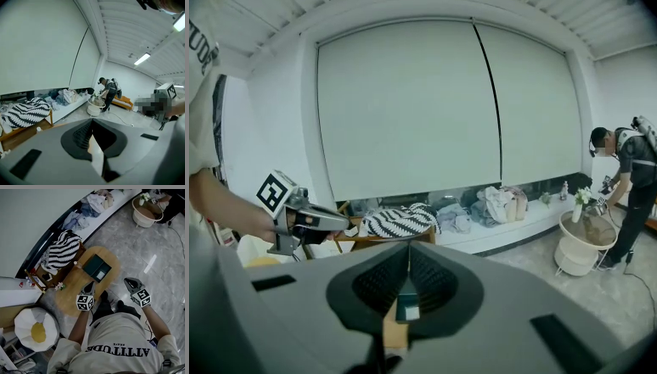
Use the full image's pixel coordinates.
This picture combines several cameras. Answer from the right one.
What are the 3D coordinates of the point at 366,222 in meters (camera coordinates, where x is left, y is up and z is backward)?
(0.378, -0.247, -0.815)

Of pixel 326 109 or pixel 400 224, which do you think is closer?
pixel 400 224

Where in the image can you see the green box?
(407, 307)

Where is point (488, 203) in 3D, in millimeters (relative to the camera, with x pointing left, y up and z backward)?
(-630, -158, -1180)

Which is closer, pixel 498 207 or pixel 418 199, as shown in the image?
pixel 498 207

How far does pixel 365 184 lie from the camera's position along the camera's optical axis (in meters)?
1.152

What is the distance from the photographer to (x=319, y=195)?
3.211ft

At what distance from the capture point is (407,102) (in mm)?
970

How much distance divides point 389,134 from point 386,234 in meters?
0.811

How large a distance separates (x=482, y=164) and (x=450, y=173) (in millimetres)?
328

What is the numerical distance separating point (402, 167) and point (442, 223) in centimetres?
66.0

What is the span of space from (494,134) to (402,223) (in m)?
1.126

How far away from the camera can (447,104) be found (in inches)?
39.17

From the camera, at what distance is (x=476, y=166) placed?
1.164m

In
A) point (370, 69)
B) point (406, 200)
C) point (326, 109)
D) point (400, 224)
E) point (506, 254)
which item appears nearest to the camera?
point (400, 224)

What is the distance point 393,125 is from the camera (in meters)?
1.020

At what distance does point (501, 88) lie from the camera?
96.6cm

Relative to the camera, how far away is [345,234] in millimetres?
766
